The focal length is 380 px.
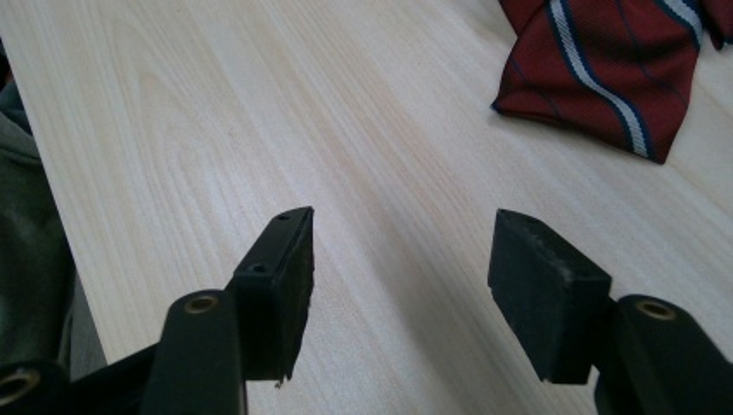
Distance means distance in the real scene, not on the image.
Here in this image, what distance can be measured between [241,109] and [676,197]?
0.570 feet

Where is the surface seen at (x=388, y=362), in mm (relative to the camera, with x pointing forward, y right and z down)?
(135, 8, 56)

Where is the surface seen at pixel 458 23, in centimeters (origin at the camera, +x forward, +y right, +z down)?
(15.7, 3.9, -7.7)

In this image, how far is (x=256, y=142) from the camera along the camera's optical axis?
0.167 metres

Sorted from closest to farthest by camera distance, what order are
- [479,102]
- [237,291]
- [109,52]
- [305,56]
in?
[237,291] → [479,102] → [305,56] → [109,52]

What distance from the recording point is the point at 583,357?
0.071 metres

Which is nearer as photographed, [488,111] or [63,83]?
[488,111]

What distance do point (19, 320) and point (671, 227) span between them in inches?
13.31

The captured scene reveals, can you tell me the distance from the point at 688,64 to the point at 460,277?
10.8 cm

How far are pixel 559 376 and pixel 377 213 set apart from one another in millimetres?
87

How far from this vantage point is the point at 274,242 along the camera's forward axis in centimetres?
8.1

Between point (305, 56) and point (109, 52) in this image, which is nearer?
point (305, 56)

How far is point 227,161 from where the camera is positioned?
0.168 m

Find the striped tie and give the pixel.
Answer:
(605, 70)

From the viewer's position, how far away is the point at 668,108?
0.126 m

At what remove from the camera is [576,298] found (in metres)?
0.067

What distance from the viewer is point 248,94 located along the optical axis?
6.82 inches

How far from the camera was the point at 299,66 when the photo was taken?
170 mm
